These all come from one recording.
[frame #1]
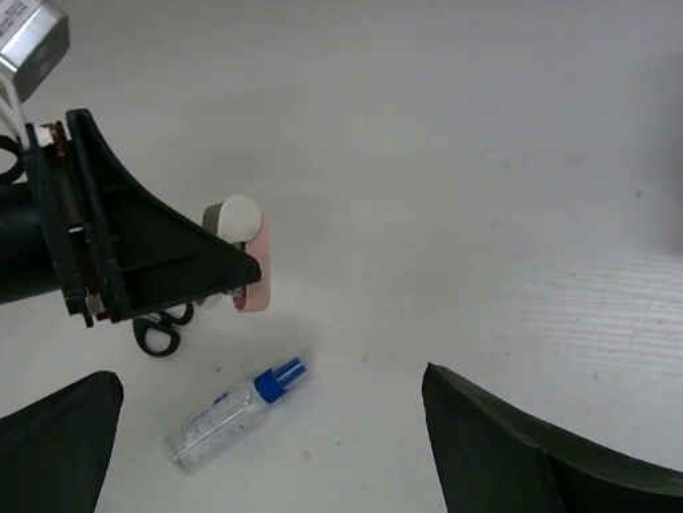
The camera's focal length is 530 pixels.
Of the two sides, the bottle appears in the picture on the left.
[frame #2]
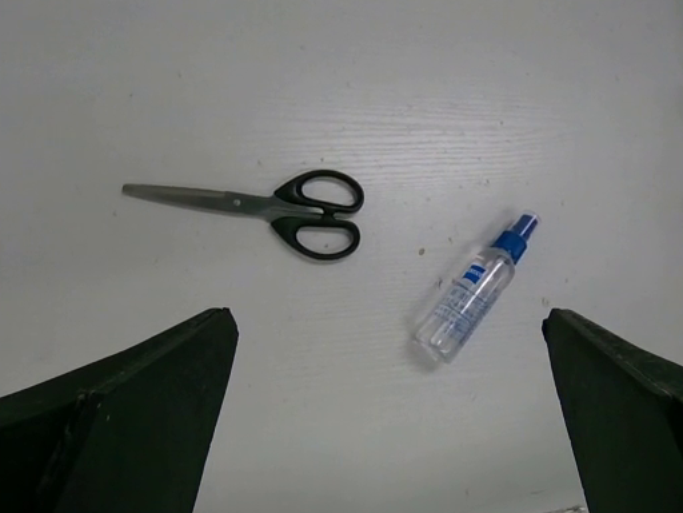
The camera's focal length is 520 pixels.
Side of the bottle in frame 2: right.
